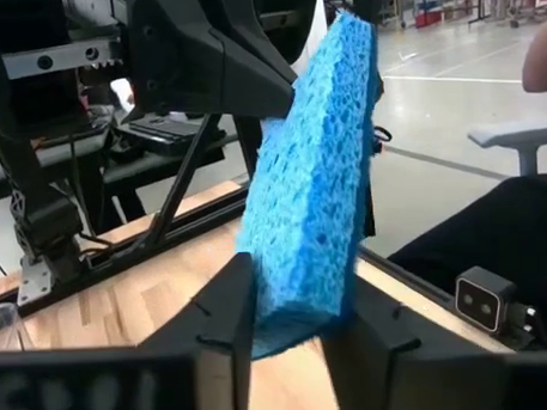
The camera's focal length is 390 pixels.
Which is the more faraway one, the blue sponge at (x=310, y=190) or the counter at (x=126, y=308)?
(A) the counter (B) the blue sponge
A

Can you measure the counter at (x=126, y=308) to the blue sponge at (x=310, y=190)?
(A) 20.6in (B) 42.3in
A

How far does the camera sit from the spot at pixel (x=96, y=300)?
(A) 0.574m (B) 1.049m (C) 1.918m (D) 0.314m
A

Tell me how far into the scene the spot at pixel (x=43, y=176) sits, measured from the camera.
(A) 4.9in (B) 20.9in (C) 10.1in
B

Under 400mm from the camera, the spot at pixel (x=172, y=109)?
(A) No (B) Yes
B

